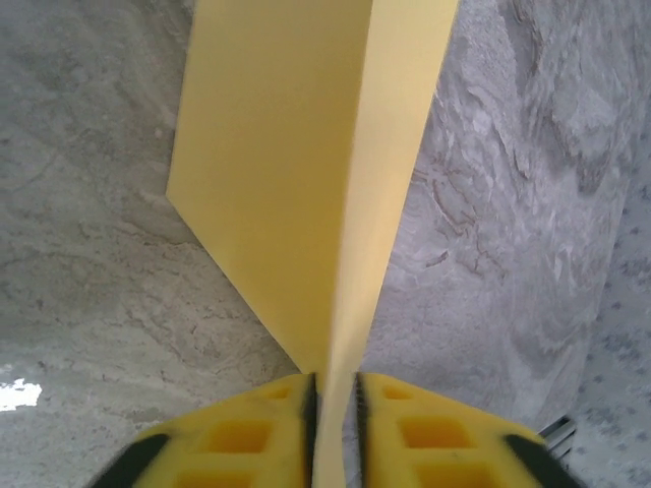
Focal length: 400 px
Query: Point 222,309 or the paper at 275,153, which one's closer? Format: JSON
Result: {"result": "paper at 275,153"}
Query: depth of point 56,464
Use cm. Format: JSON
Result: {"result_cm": 11.9}
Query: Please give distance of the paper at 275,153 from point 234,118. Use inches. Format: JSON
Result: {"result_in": 0.7}
